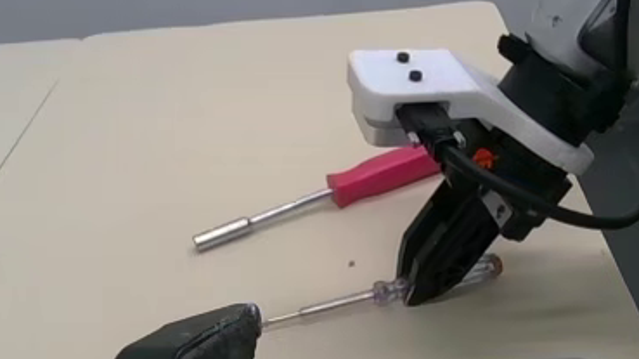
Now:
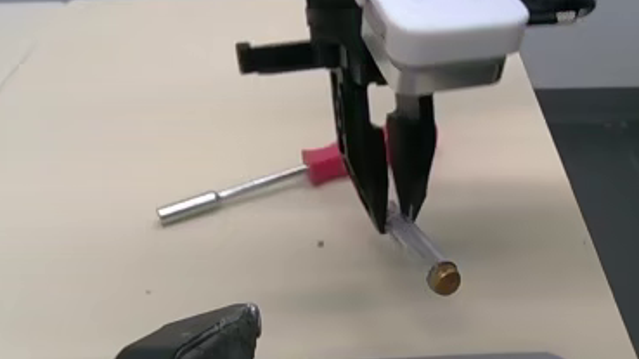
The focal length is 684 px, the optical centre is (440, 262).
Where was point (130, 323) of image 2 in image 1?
hidden
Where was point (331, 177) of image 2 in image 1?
[356, 199]
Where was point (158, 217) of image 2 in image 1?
[194, 245]
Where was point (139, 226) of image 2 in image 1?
[176, 254]
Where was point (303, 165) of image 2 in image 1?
[329, 189]
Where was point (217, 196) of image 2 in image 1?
[249, 222]
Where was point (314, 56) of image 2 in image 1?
moved
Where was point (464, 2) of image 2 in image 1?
moved
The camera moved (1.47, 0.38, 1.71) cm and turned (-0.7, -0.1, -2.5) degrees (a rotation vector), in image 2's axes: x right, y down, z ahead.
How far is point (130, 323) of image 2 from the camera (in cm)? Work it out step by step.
Same point in image 1: hidden, so can't triangulate
Estimated depth ≈ 31.7 cm
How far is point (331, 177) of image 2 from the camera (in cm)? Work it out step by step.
Same point in image 1: (356, 199)
Lens distortion: small
Without the rotation = (356, 199) rotated by (0.7, 0.1, 2.5) degrees = (360, 187)
Disparity in x = 360 − 331 = 29 px
Pixels from centre = 360 − 440 = -80 px
Depth = (focal length × move right − pixels from centre × move ahead) / disparity = (684 × 1.47 − (-80) × 1.71) / 29 = (1005.48 − (-136.8)) / 29 = 1142.28 / 29 = 39.4 cm
